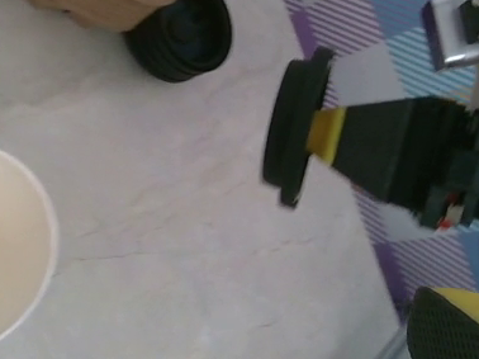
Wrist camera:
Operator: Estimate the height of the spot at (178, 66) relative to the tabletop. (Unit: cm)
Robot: 4.1 centimetres
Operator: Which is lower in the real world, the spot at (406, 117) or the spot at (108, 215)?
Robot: The spot at (108, 215)
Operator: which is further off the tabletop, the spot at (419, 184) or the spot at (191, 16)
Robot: The spot at (419, 184)
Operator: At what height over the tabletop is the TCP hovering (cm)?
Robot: 25.1 centimetres
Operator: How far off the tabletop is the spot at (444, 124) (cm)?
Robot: 23.3 centimetres
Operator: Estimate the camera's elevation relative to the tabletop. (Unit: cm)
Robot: 32.6 centimetres
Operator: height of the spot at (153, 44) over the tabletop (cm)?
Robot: 3.8 centimetres
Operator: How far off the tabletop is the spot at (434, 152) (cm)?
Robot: 22.5 centimetres
